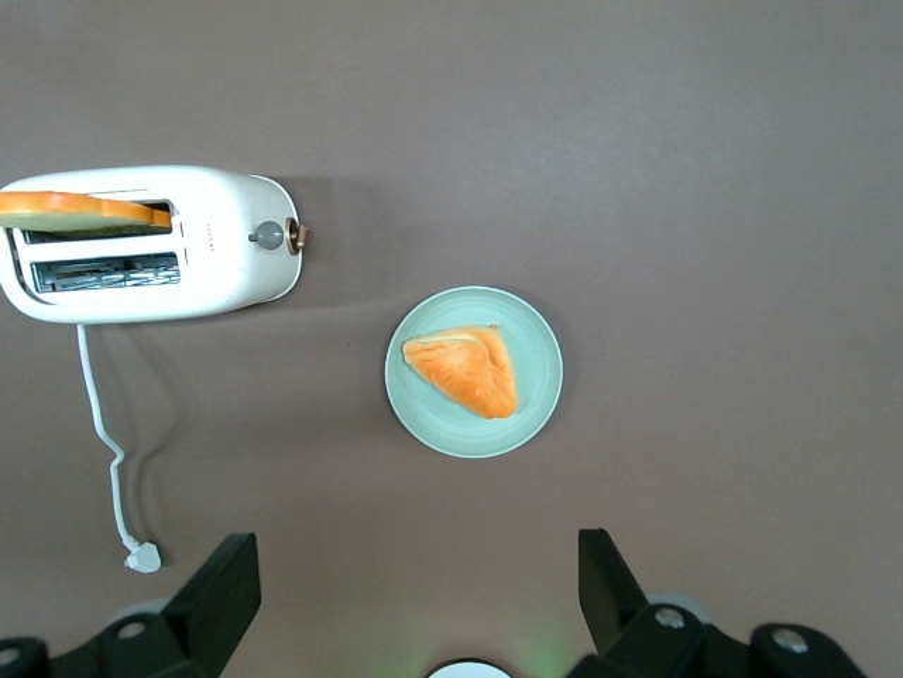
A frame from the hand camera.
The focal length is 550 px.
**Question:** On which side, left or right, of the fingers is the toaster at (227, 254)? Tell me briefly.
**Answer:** Horizontally, the toaster at (227, 254) is offset from the gripper to the left.

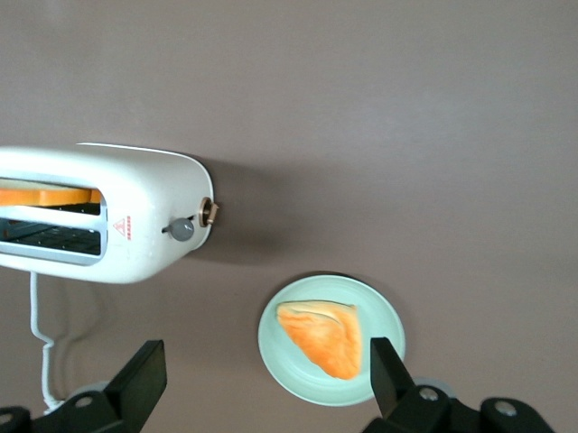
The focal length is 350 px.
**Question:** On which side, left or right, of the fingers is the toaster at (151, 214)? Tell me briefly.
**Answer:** Horizontally, the toaster at (151, 214) is offset from the gripper to the left.

